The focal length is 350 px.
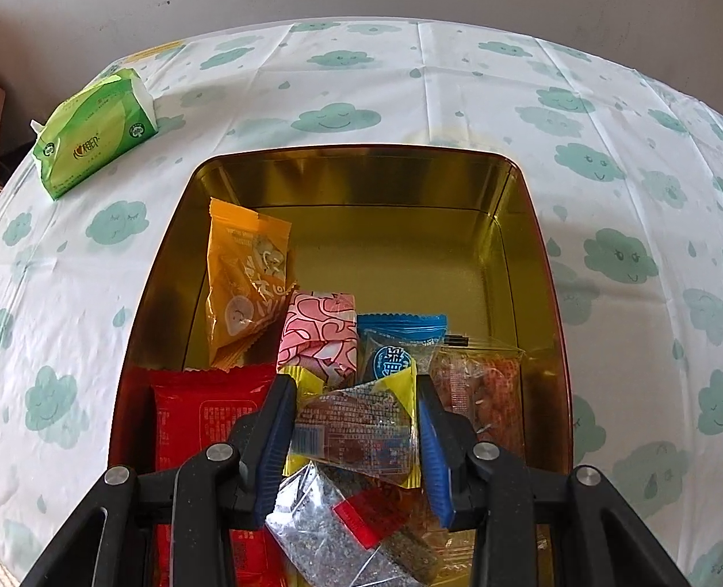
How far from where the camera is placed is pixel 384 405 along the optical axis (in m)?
0.12

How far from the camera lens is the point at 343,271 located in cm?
19.7

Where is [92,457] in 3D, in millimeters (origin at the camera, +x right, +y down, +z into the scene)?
(-160, 98, 149)

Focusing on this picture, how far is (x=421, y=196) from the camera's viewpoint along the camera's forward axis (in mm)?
202

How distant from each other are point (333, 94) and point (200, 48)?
0.29 metres

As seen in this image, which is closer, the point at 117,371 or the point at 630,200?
the point at 117,371

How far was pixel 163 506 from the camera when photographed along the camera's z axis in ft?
0.19

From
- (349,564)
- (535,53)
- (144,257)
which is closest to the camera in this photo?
(349,564)

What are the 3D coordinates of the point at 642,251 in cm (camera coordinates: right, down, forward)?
(20.2, -3.0, 19.5)

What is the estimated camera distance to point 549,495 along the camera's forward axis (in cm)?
6.2

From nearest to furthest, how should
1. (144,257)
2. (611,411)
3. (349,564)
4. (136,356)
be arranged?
1. (349,564)
2. (136,356)
3. (611,411)
4. (144,257)

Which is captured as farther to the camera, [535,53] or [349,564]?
[535,53]

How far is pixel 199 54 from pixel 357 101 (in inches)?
11.33

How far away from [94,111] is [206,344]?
26.2 cm

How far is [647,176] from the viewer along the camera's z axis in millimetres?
229

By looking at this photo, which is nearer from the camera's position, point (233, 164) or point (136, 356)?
point (136, 356)

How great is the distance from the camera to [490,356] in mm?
152

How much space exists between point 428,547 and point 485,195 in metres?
0.18

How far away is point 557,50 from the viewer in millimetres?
341

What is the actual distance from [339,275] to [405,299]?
39mm

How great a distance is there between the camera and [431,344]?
14.9 centimetres

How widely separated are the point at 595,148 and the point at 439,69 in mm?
169

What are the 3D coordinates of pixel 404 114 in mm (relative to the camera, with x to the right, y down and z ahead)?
(35, -146, 262)
